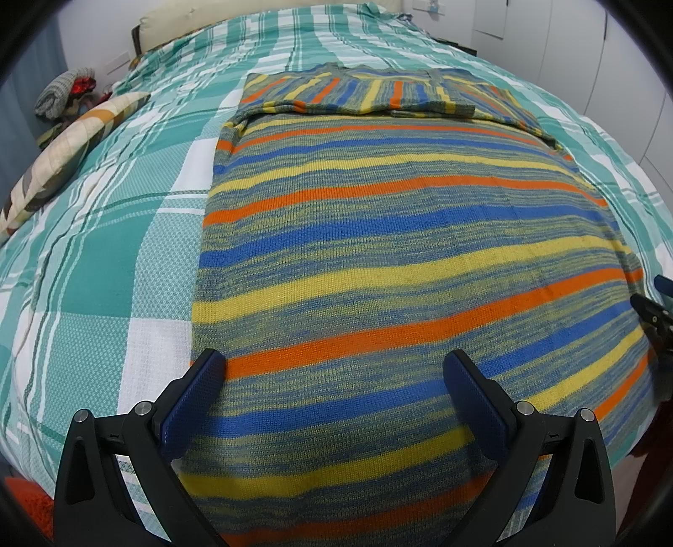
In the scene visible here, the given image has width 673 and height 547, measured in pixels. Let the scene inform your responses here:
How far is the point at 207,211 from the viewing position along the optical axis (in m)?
0.13

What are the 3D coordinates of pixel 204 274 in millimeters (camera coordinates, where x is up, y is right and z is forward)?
(2, -60, 110)

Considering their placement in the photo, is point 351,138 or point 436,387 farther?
point 351,138

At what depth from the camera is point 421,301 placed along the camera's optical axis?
0.329 feet

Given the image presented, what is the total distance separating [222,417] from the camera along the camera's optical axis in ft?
0.26

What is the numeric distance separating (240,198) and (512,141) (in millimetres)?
245

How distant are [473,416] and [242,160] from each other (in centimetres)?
19.2

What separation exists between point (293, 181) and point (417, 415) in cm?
13.3

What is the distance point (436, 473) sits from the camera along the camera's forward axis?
0.07 meters

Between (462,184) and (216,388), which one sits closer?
(216,388)

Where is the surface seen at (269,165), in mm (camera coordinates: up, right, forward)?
(73, -41, 152)

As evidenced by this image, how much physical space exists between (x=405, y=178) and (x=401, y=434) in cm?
13.1

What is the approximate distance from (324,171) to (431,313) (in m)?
0.10

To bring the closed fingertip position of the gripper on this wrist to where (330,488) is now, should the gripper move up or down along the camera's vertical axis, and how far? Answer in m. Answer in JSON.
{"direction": "down", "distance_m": 0.038}

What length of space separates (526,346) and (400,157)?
0.13 meters

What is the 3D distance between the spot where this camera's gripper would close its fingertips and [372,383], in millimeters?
48

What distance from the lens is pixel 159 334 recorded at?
0.10 metres

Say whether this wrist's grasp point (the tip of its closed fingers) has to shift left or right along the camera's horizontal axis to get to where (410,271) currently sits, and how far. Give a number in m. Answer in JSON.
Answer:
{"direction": "right", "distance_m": 0.033}

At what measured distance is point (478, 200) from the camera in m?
0.13

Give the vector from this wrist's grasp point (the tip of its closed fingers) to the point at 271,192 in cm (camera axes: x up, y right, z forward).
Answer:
(8.3, -3.5, 0.6)

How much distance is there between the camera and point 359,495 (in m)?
0.07

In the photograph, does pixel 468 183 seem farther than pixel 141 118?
No

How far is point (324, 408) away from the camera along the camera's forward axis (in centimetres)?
8.1

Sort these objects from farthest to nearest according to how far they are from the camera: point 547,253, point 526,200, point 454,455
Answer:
1. point 526,200
2. point 547,253
3. point 454,455

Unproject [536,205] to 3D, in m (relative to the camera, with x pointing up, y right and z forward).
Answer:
(0.049, 0.136, 0.129)

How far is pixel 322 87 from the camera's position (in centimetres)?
23.0

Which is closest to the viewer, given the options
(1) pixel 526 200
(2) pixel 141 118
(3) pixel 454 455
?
(3) pixel 454 455
